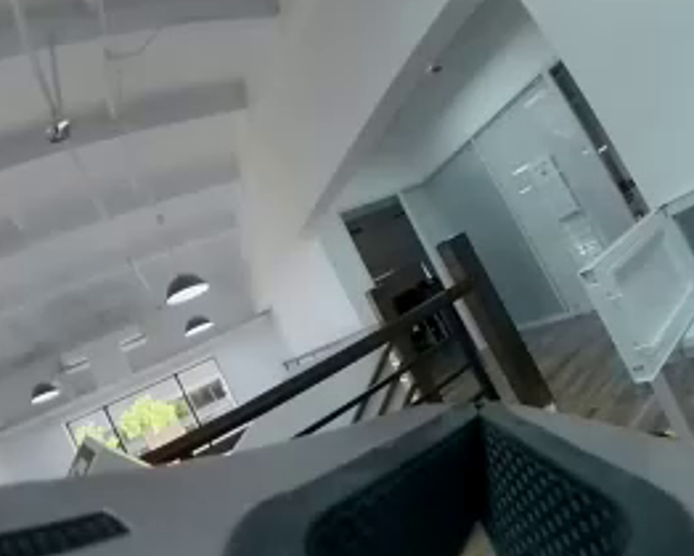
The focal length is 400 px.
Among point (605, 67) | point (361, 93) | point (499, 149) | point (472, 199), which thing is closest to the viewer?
point (605, 67)

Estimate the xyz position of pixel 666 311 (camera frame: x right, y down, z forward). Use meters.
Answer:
(0.644, 0.093, 0.659)

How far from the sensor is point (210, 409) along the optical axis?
6340mm

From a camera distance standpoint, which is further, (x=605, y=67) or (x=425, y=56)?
(x=425, y=56)

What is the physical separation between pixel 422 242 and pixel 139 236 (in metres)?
3.928

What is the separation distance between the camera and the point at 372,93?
7.247ft

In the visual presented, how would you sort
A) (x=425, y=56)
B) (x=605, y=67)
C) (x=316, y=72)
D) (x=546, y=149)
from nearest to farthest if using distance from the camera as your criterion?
(x=605, y=67) < (x=425, y=56) < (x=316, y=72) < (x=546, y=149)

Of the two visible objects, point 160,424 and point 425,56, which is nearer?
point 425,56

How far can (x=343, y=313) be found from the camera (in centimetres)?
493.9

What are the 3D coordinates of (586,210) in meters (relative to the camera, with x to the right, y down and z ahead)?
(2.259, -0.612, 3.319)

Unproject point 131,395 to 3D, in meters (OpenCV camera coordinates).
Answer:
(-3.404, 1.849, 6.363)

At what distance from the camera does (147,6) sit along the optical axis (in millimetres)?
2534

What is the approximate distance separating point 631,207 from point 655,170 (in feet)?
7.739

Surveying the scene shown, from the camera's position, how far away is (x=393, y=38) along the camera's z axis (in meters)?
1.849

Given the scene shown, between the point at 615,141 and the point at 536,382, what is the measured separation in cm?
164.5

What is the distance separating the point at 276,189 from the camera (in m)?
4.435

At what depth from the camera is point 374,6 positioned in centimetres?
187.2

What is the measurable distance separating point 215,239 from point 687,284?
6.644 m

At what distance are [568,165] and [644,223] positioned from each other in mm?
3097

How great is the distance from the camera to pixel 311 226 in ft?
14.195

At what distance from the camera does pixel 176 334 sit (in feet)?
21.589

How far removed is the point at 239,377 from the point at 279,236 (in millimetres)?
2565
